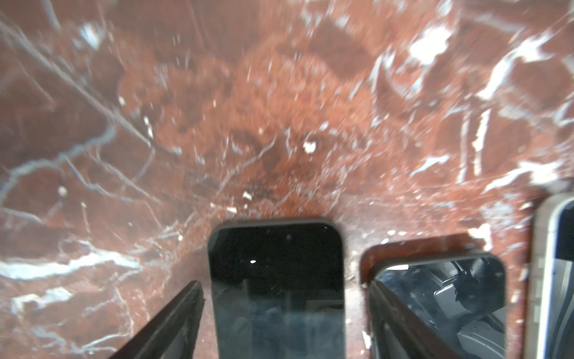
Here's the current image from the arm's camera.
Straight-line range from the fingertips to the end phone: 1.5 cm.
